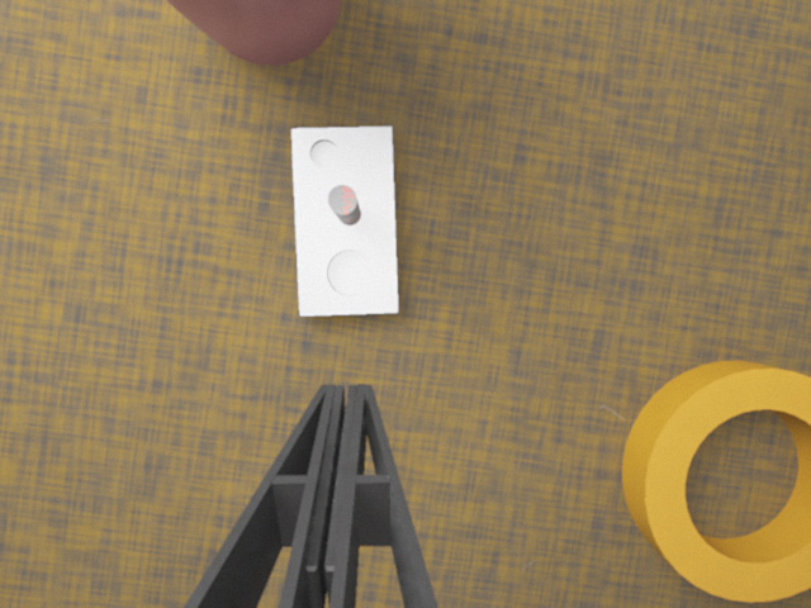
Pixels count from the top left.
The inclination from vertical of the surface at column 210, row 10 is 5°.
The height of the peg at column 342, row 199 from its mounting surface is 49 mm.
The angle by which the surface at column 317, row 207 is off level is 0°.
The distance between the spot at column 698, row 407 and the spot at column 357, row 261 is 177 mm.
